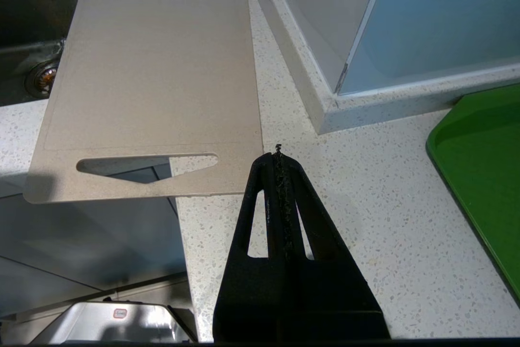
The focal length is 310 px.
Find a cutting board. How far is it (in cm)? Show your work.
Pixel: (154, 86)
Opposite edges: (48, 102), (257, 92)
Size in pixels = √((257 − 48)² + (102 − 92)²) = 209 px
Actual size ≈ 25.5 cm
Distance = focal length × actual size / size in pixels = 310 × 25.5 / 209 = 37.8 cm
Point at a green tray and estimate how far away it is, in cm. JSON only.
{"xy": [505, 183], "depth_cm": 34.0}
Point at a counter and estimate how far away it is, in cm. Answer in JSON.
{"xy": [370, 232], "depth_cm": 31.1}
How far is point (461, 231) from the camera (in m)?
0.312
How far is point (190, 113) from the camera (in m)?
0.371
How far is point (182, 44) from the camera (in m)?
0.424
